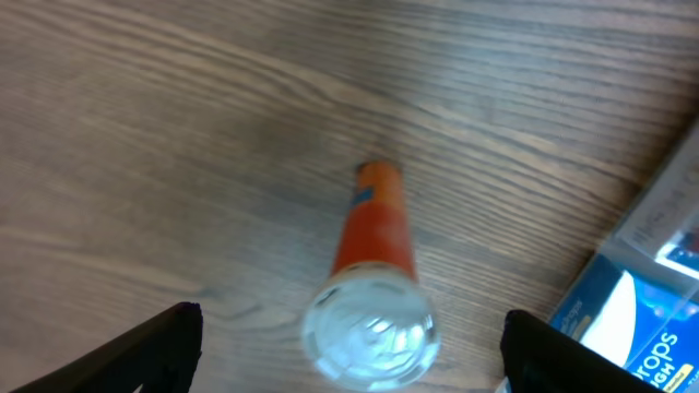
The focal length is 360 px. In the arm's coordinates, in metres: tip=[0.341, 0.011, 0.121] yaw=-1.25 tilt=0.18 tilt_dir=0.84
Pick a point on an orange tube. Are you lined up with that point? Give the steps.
Orange tube: pixel (372, 223)
Going straight down, the gripper lands at: (348, 323)
Gap right in the image ≈ 0.005 m
Gap up in the image ≈ 0.015 m
Image right, in the arm's axes = (cos(yaw), sin(yaw)) = (cos(-1.25), sin(-1.25)) = (0.315, -0.949)
Image up, in the arm's axes = (-sin(yaw), cos(yaw)) = (0.949, 0.315)
Move = gap right * image right + gap up * image up = 0.005 * (0.315, -0.949) + 0.015 * (0.949, 0.315) = (0.016, 0.000) m
Goal = tip + move = (0.341, 0.011) + (0.016, 0.000) = (0.357, 0.011) m
Length of the move = sqrt(0.016^2 + 0.000^2) = 0.016 m
Lined up (within 0.02 m)? 0.016 < 0.02, so yes
